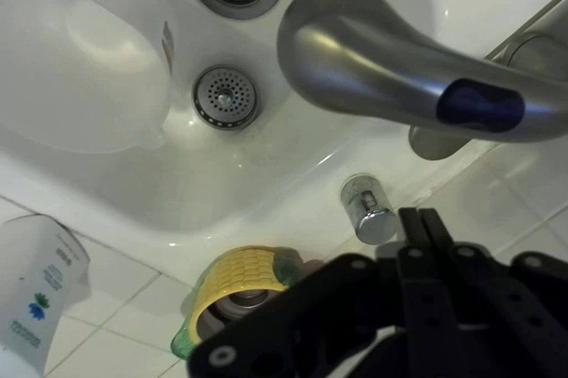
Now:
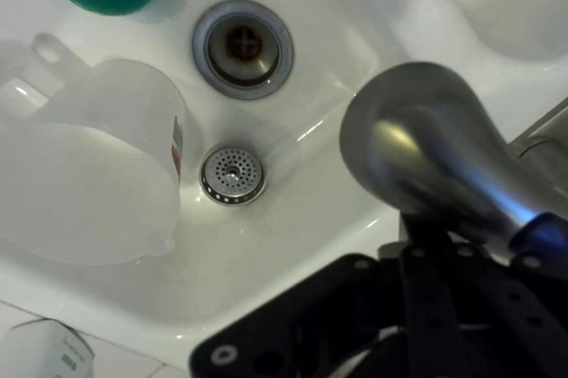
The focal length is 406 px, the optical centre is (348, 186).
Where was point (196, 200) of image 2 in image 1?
[190, 124]
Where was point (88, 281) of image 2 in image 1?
[81, 180]
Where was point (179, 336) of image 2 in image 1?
[172, 244]
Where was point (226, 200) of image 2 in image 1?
[220, 124]
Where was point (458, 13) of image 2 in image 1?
out of view
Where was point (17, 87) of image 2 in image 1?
out of view
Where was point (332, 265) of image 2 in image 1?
on the gripper
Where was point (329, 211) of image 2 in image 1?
[323, 124]
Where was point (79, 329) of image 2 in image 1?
[73, 229]
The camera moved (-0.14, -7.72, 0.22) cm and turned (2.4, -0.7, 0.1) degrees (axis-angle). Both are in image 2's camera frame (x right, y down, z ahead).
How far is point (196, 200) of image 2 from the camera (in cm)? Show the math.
Same point in image 1: (190, 124)
Lens distortion: small
Corrected for the turn = (190, 124) rotated by (-2.4, 0.7, -0.1) degrees = (196, 142)
Parallax in y = 142 - 200 = -58 px
Pixels from centre = 142 - 186 = -44 px
Depth = (focal length × move down - pixels from centre × move ahead) / parallax = (406 × (-7.72) - (-44) × 0.22) / (-58) = (-3134.32 - (-9.68)) / (-58) = -3124.64 / (-58) = 53.9 cm
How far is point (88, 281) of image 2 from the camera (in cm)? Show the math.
Same point in image 1: (81, 180)
Lens distortion: small
Corrected for the turn = (81, 180) rotated by (-2.4, 0.7, -0.1) degrees = (88, 197)
Parallax in y = 197 - 281 = -84 px
Pixels from centre = 197 - 186 = 11 px
Depth = (focal length × move down - pixels from centre × move ahead) / parallax = (406 × (-7.72) - 11 × 0.22) / (-84) = (-3134.32 - 2.42) / (-84) = -3136.74 / (-84) = 37.3 cm
